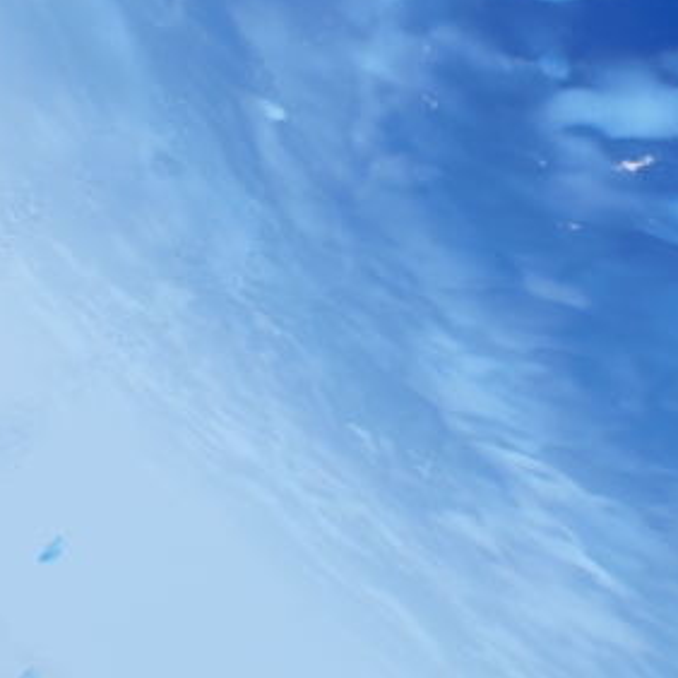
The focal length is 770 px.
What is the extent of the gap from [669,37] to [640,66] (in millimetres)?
574

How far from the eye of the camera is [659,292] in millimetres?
11089

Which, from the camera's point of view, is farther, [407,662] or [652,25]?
[407,662]

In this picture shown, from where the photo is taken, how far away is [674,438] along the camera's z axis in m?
13.6

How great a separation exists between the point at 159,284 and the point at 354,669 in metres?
52.0

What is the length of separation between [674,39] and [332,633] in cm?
6167

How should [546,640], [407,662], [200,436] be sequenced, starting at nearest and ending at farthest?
1. [546,640]
2. [200,436]
3. [407,662]

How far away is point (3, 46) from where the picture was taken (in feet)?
73.7

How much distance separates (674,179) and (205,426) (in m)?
34.2

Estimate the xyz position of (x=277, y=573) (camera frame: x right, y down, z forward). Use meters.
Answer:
(-3.98, 16.68, 61.24)

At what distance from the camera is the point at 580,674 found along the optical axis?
91.0ft

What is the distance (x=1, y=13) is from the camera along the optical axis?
2081cm

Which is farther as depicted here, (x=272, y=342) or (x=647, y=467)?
(x=272, y=342)

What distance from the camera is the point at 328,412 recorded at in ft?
85.6

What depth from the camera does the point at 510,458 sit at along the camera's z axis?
18977mm

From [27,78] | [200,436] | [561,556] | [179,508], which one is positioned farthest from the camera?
[179,508]

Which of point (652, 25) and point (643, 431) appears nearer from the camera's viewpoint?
point (652, 25)

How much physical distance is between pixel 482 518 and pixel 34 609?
58896mm

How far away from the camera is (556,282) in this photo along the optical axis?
1267 cm

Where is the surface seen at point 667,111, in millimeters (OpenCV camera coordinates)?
(4015, -2766, 8657)

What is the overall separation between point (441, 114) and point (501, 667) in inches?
1160

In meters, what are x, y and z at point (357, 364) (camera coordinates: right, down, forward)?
(0.61, 0.56, 21.40)

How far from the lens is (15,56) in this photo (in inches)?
881
